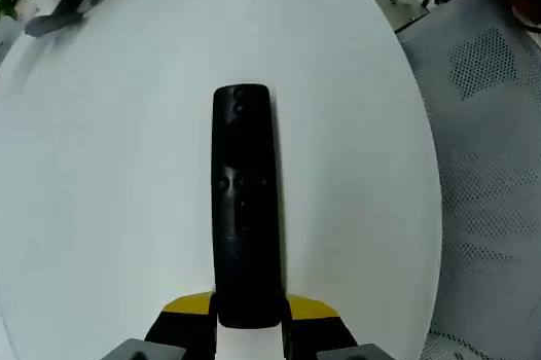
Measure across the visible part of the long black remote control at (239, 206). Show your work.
Actual size ≈ 3.5 cm
Edge pixels: (212, 207), (277, 205)
Size in the image = √((277 - 212)² + (207 - 205)²) = 65 px
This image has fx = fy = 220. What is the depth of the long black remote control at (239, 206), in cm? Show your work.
Depth = focal length · actual size / size in the image = 220 · 3.5 / 65 = 11.8 cm
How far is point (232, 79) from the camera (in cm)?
14.9
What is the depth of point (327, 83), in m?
0.145
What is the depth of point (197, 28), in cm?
16.2
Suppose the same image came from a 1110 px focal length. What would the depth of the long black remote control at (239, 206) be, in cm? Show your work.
Depth = focal length · actual size / size in the image = 1110 · 3.5 / 65 = 59.8 cm
